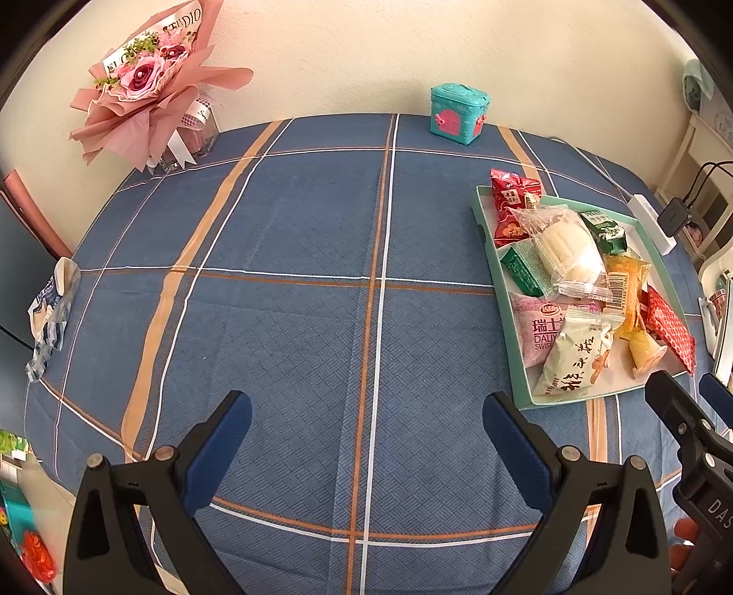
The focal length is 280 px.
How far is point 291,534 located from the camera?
15.4cm

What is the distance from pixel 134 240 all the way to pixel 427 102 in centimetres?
54.7

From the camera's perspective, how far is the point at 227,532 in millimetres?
151

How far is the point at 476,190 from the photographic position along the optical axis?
262 mm

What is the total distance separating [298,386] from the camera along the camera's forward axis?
0.210 metres

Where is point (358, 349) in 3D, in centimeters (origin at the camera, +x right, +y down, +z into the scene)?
(-0.5, 2.7, 22.2)

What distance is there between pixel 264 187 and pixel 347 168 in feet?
0.369

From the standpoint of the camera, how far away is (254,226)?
295 millimetres

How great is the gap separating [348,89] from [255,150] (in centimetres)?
20.2

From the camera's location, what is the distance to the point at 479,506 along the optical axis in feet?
0.515

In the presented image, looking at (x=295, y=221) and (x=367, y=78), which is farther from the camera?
(x=367, y=78)

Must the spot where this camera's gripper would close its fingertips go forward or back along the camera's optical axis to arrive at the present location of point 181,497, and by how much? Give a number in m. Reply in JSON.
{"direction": "back", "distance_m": 0.082}

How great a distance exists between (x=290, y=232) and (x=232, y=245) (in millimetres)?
70

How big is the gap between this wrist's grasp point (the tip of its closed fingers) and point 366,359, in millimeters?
87

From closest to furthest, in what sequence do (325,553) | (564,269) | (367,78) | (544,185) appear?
(325,553) < (564,269) < (544,185) < (367,78)

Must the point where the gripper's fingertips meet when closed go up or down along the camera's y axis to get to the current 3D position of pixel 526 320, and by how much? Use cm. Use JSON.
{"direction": "up", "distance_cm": 3.1}

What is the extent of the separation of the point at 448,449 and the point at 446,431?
0.046ft

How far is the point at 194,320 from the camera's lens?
24.2cm

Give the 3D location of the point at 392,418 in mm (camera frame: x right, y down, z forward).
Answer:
(20, 75, 195)

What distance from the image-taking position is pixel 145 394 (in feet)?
0.678

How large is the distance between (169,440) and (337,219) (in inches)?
10.92

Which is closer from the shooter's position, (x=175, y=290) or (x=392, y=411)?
(x=392, y=411)

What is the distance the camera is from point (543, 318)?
18.6cm

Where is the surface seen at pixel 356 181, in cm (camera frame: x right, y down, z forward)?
(-1.1, -16.3, 31.9)

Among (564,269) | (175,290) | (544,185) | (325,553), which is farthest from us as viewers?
(544,185)

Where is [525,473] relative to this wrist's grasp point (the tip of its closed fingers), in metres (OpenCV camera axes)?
(0.050, 0.015, -0.063)
